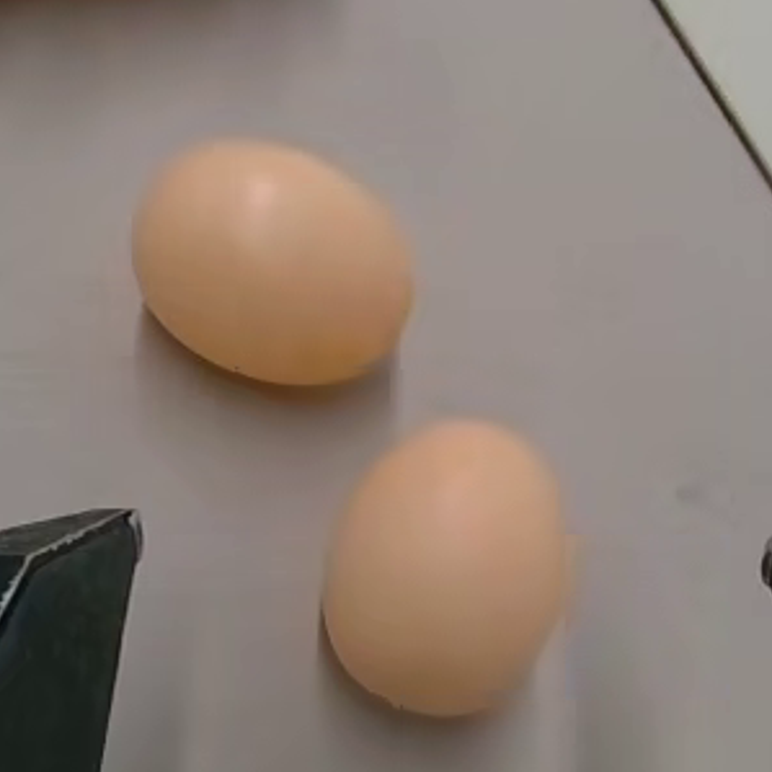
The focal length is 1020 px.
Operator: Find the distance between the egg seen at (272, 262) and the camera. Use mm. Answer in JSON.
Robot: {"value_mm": 153}
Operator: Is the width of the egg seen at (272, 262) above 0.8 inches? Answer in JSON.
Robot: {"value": true}
